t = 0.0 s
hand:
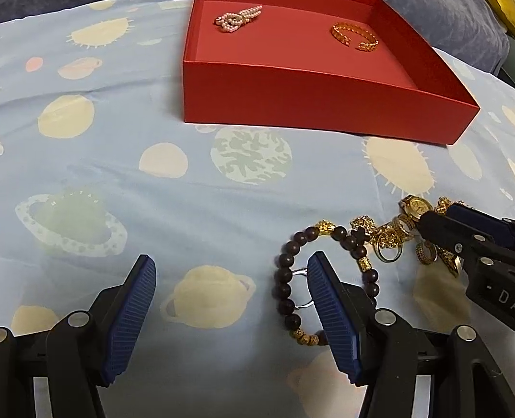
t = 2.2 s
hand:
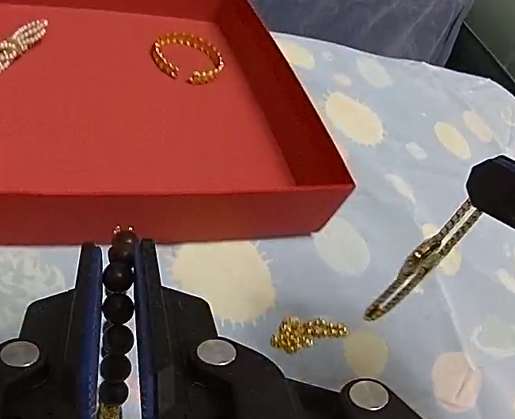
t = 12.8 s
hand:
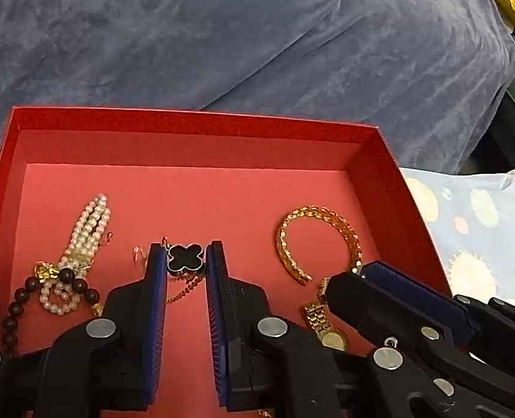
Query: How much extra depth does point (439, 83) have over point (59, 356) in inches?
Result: 29.3
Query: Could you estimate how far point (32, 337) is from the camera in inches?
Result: 6.1
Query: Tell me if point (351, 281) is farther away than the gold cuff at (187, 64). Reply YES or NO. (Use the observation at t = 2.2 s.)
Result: NO
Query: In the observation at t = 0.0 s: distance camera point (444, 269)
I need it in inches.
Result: 6.7
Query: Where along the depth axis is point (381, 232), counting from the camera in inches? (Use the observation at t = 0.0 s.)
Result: 6.9
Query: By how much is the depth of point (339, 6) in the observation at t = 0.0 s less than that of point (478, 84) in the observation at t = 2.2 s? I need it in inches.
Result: 12.8
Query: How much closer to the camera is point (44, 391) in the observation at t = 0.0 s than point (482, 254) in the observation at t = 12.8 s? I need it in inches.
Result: 8.7
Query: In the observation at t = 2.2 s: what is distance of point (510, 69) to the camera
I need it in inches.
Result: 41.9
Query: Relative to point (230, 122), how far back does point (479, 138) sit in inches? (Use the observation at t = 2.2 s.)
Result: 7.0
